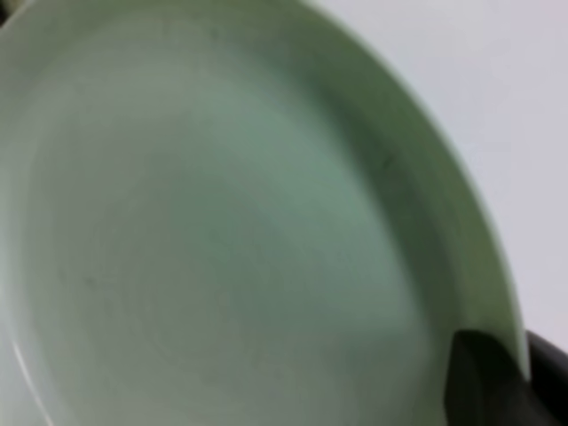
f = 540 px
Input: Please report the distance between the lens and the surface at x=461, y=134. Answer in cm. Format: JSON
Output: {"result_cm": 32.8}
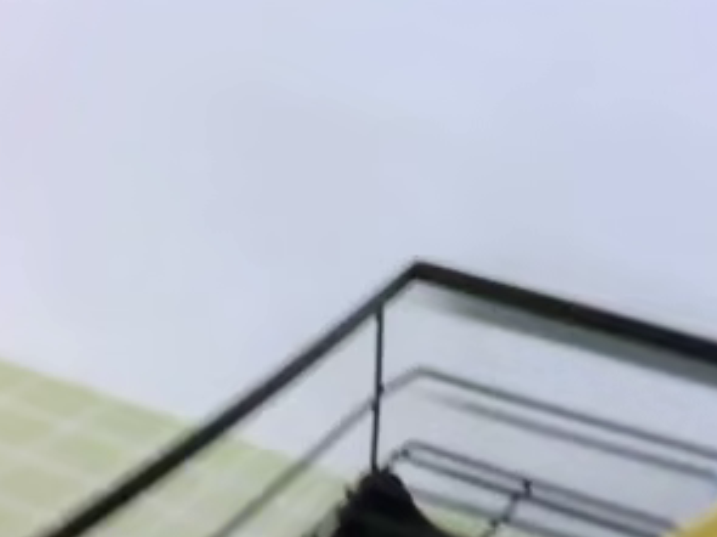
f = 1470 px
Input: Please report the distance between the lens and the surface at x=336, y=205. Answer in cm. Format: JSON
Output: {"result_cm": 68.0}
